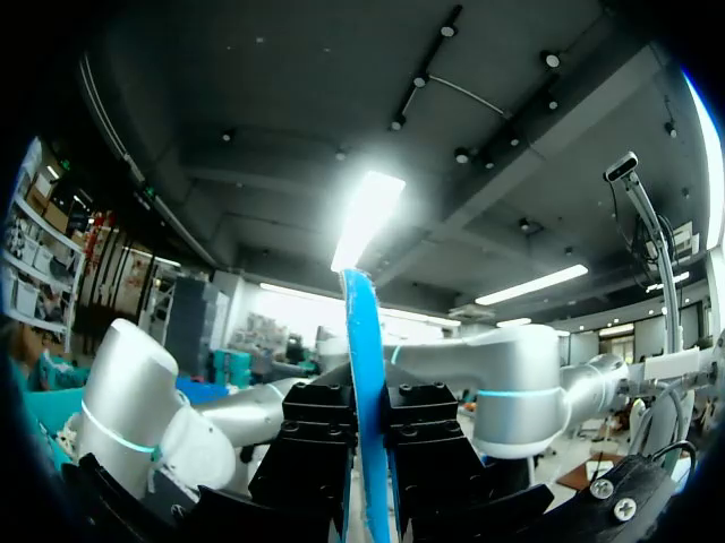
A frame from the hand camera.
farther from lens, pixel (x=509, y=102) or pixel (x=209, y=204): pixel (x=209, y=204)
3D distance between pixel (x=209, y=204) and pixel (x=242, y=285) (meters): 2.14
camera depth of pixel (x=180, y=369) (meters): 1.20
